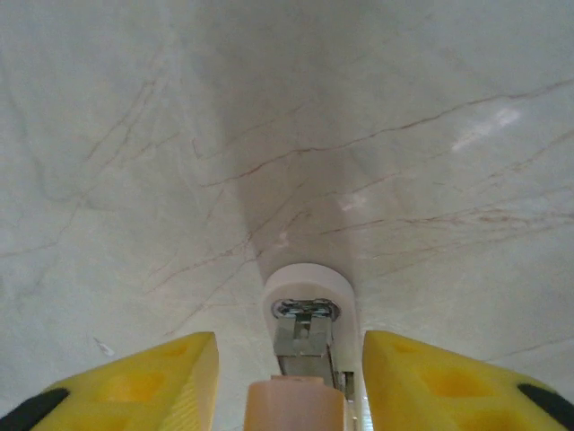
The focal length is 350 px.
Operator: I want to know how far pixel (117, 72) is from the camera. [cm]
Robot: Approximately 7.8 cm.
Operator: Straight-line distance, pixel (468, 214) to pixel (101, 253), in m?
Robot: approx 0.106 m
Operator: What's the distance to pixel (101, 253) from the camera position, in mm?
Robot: 111 mm, roughly.
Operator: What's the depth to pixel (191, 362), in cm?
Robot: 7.2 cm.
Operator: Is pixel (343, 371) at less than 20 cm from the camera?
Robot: yes
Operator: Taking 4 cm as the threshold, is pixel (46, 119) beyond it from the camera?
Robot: yes
